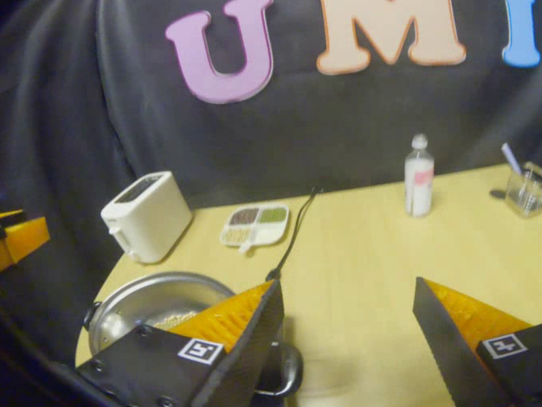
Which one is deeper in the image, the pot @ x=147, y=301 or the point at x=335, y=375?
pot @ x=147, y=301
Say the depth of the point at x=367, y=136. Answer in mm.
585
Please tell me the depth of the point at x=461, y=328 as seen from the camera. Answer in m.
0.073
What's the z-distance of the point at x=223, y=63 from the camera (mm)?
536
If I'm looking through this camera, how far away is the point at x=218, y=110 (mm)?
616
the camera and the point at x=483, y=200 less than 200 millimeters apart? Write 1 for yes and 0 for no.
0
